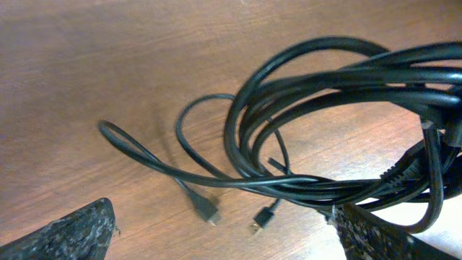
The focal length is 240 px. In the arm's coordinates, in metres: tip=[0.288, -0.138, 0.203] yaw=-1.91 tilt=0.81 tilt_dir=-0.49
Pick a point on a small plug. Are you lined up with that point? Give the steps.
Small plug: pixel (262, 219)
Where the gripper would land if lowered vertically: (201, 213)
Error right in the image ~ 0.079 m
Error up in the image ~ -0.005 m
Image right, in the arm's axes = (cos(yaw), sin(yaw)) = (cos(-1.91), sin(-1.91)) = (-0.333, -0.943)
Image up, in the arm's axes = (-sin(yaw), cos(yaw)) = (0.943, -0.333)
Move = error right * image right + error up * image up = 0.079 * (-0.333, -0.943) + (-0.005) * (0.943, -0.333) = (-0.031, -0.073) m
Goal = tip + move = (0.288, -0.138) + (-0.031, -0.073) = (0.257, -0.211) m
Distance to move = sqrt((-0.031)**2 + (-0.073)**2) = 0.079 m
Lined up (within 0.02 m)? 0.079 >= 0.02, so no
